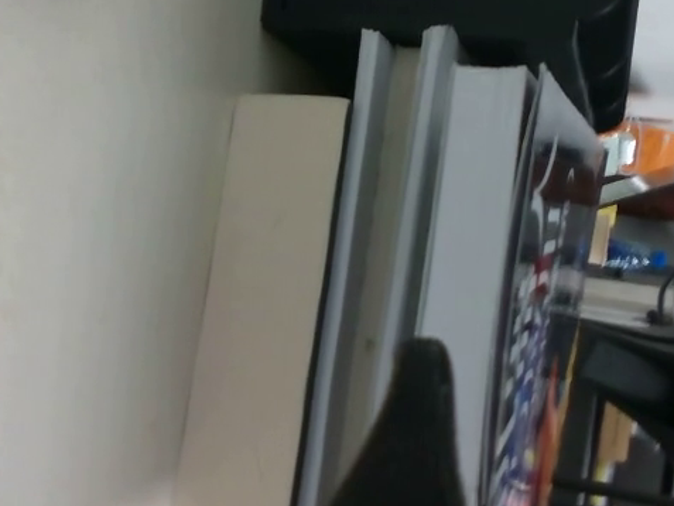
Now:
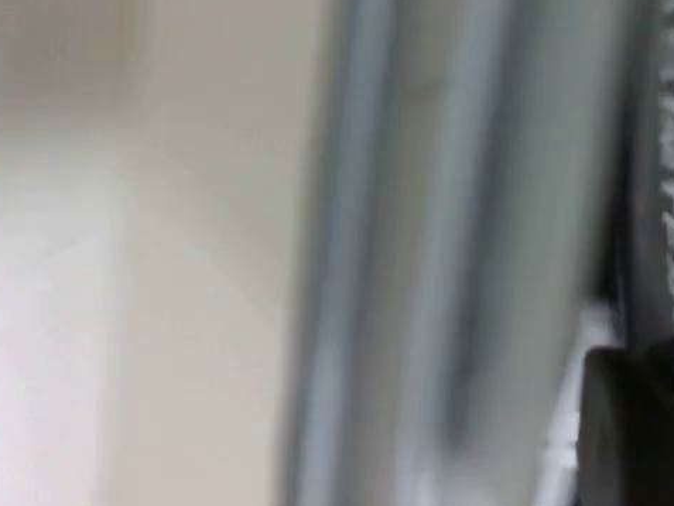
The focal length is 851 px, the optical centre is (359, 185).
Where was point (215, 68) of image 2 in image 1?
[246, 321]
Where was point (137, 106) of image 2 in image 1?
[196, 341]
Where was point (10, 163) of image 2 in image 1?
[132, 369]
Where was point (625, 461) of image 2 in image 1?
on the gripper
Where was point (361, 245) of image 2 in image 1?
[325, 434]
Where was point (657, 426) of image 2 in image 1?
on the gripper
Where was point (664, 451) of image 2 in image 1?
on the gripper
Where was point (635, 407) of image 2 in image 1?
on the gripper
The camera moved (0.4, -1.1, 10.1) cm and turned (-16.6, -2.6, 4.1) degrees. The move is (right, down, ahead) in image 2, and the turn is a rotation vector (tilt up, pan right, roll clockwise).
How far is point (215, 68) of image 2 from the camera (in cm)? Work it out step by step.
Match in image 1: (246, 321)
Lens distortion: small
Without the rotation = (246, 321) rotated by (16.6, 2.6, -4.1) degrees = (287, 79)
Disparity in x = 287 - 215 = 72 px
Pixels from centre = 287 - 359 = -72 px
Depth = (focal length · move right - pixels from centre · move ahead) / disparity = (851 · 0.4 - (-72) · 10.1) / 72 = (340.4 - (-727.2)) / 72 = 1067.6 / 72 = 14.8 cm
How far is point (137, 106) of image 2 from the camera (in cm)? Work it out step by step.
Match in image 1: (196, 341)
Lens distortion: small
Without the rotation = (196, 341) rotated by (16.6, 2.6, -4.1) degrees = (240, 102)
Disparity in x = 240 - 137 = 103 px
Pixels from centre = 240 - 359 = -119 px
Depth = (focal length · move right - pixels from centre · move ahead) / disparity = (851 · 0.4 - (-119) · 10.1) / 103 = (340.4 - (-1201.9)) / 103 = 1542.3 / 103 = 15.0 cm
